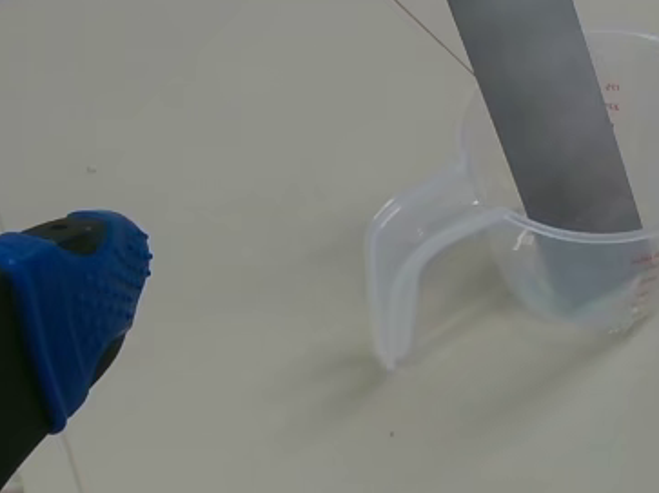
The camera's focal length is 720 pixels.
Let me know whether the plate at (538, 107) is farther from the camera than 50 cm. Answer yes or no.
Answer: no
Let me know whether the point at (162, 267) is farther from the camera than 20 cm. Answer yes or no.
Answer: yes
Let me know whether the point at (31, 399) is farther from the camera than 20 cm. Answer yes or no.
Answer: no
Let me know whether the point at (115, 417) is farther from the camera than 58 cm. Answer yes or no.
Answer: no
